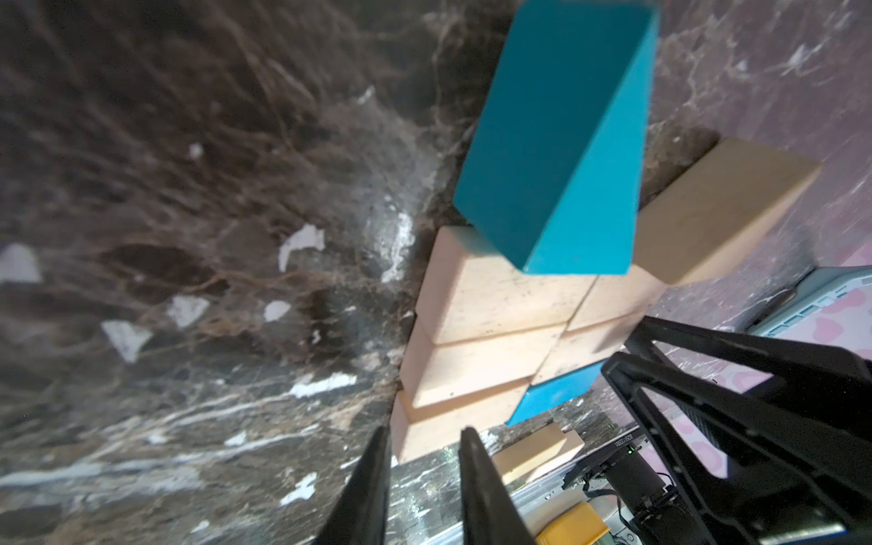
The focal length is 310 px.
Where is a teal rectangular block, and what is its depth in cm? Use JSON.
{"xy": [546, 194], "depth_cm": 5.4}
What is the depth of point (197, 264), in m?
0.06
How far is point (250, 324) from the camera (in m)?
0.07
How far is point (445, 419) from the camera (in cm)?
11.7
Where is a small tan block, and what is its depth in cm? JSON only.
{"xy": [477, 298], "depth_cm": 8.3}
